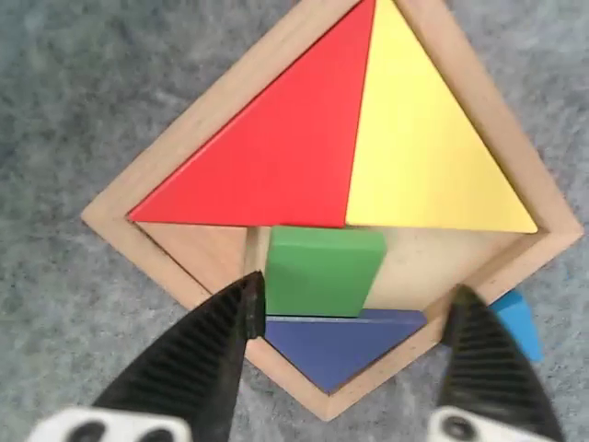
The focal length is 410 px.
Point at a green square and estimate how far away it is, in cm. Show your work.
Location: (322, 271)
Endpoints: (266, 270), (376, 274)
Span in the image = sqrt((376 - 266)^2 + (274 - 270)^2) = 110 px
Real span ≈ 3.6 cm
Depth = focal length * real span / span in the image = 410 * 3.6 / 110 = 13.4 cm
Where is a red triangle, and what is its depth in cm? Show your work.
Location: (274, 168)
Endpoints: (248, 105), (345, 211)
Span in the image = sqrt((345 - 248)^2 + (211 - 105)^2) = 144 px
Real span ≈ 4.6 cm
Depth = focal length * real span / span in the image = 410 * 4.6 / 144 = 13.1 cm
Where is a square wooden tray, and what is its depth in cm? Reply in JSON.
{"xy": [190, 260], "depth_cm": 14.1}
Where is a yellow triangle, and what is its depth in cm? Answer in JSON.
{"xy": [426, 172], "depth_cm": 13.7}
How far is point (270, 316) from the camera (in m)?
0.148
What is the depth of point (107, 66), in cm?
12.7
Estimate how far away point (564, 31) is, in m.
0.141
